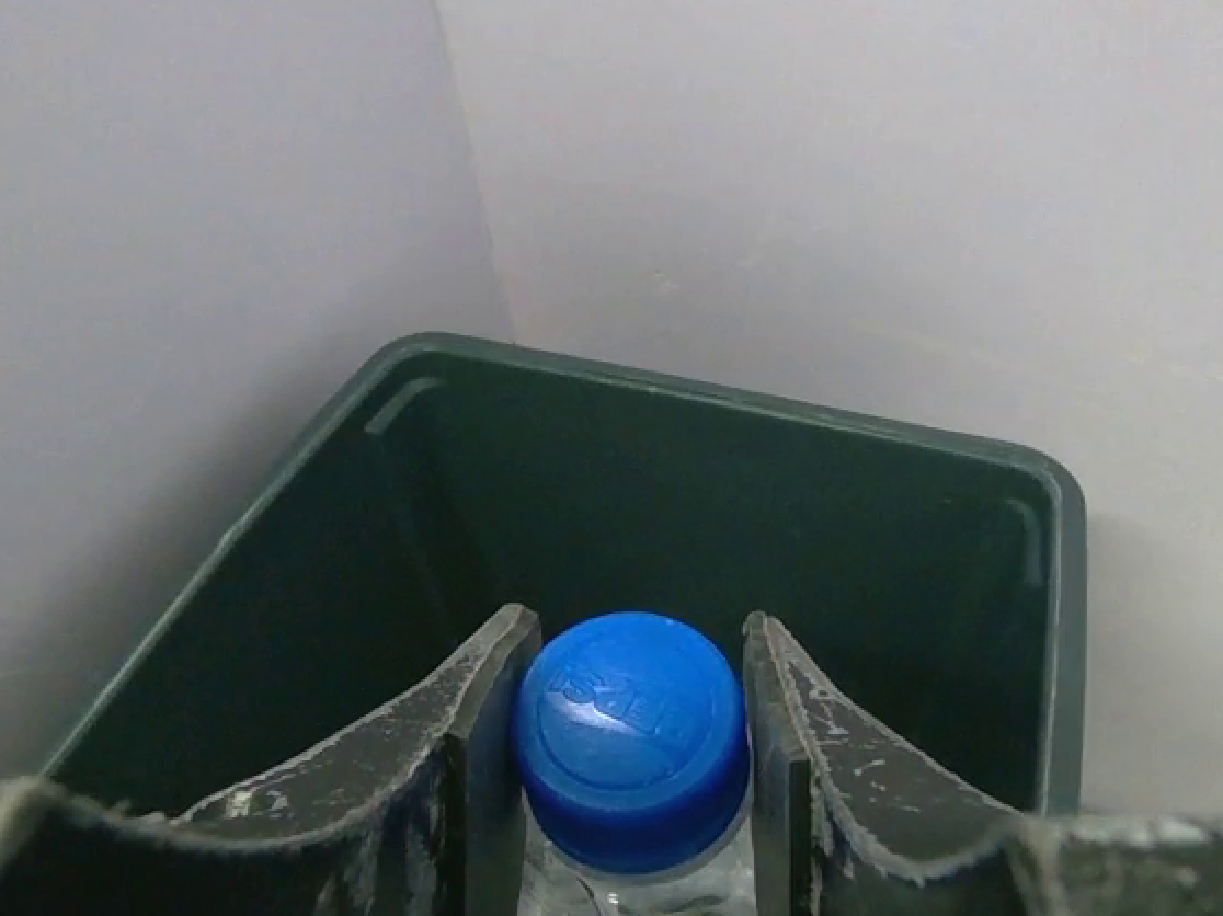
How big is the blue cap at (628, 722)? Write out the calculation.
Real size ≈ 3.2 cm
Endpoints: (619, 615), (641, 872)
Size in the image = √((641 - 619)² + (872 - 615)²) = 258 px
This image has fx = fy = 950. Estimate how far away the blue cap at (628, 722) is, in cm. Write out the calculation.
Depth = focal length × real size / size in the image = 950 × 3.2 / 258 = 11.8 cm
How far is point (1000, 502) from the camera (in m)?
0.33
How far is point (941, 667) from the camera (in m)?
0.39
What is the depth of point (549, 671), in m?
0.12
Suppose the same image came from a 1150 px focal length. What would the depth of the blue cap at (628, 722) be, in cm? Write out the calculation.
Depth = focal length × real size / size in the image = 1150 × 3.2 / 258 = 14.3 cm
